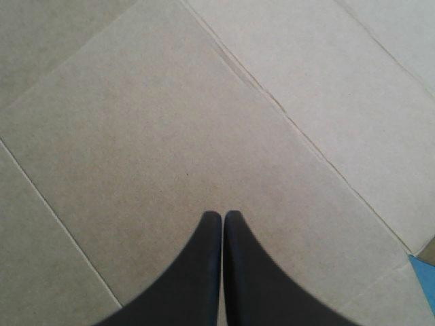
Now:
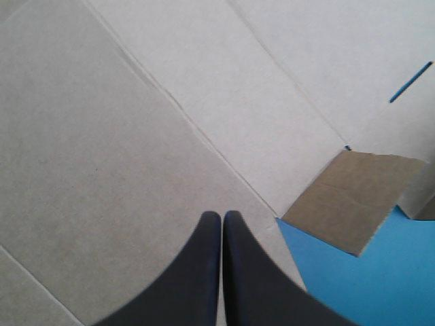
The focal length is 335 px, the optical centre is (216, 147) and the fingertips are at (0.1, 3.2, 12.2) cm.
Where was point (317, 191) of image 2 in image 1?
out of view
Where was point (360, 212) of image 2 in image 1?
out of view
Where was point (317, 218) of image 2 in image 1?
out of view
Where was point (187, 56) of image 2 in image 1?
[292, 54]
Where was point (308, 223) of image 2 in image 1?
out of view
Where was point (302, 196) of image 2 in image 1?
out of view
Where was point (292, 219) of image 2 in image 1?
[433, 259]
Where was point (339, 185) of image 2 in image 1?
out of view
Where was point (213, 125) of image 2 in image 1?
[322, 131]
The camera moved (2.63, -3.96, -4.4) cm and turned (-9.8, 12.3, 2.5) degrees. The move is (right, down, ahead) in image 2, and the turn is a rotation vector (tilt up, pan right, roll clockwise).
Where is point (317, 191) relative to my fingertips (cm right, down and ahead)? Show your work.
Match in image 1: out of view, so can't triangulate
Estimated depth: about 30.5 cm
Right of the camera = (x - centre x) * depth / focal length = (317 - 216) * 30.5 / 335 = 9.2 cm
Down from the camera = (y - centre y) * depth / focal length = (191 - 147) * 30.5 / 335 = 4.0 cm
Offset = (right, down, depth) - fingertips = (9.2, 4.0, 30.5) - (0.1, 3.2, 12.2) = (9.1, 0.8, 18.3) cm
Between the fingers? no
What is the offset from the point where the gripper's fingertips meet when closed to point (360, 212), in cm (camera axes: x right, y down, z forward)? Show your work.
Match in image 1: out of view, so can't triangulate
Estimated depth: about 25.5 cm
Right of the camera: about 10.8 cm
Down from the camera: about 4.9 cm
Offset = (right, down, depth) - fingertips = (10.8, 4.9, 25.5) - (0.1, 3.2, 12.2) = (10.7, 1.7, 13.3) cm
Between the fingers? no
